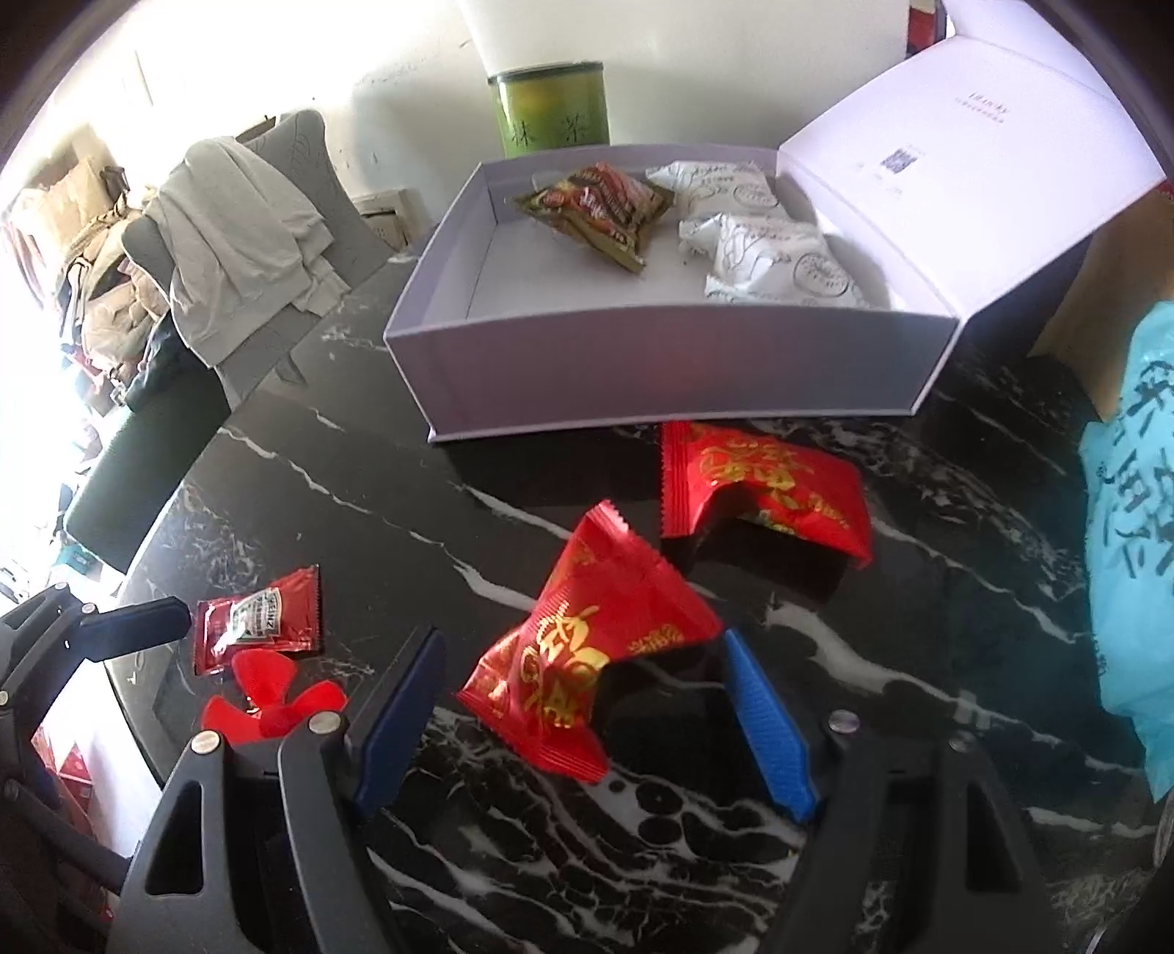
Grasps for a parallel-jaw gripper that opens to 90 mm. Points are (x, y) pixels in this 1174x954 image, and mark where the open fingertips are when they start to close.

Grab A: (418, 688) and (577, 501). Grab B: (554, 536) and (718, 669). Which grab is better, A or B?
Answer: B

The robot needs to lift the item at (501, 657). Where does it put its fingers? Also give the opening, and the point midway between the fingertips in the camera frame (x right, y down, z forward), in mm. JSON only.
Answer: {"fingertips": [[529, 546], [654, 728]], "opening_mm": 70, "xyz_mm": [1, 37, 131]}

